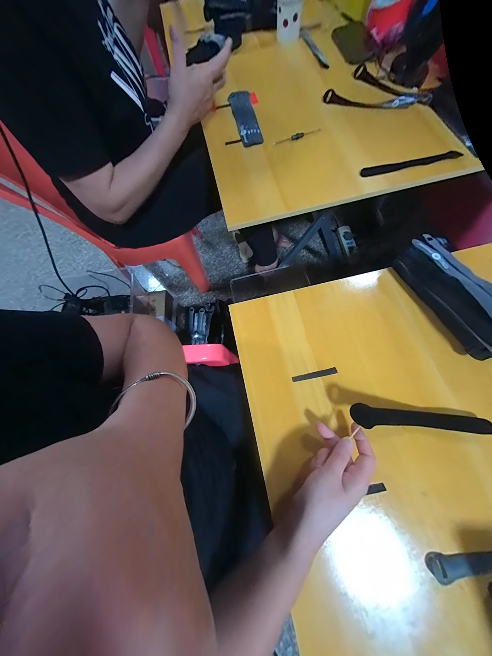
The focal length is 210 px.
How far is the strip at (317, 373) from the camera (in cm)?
33.7
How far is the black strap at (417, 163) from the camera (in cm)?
43.7
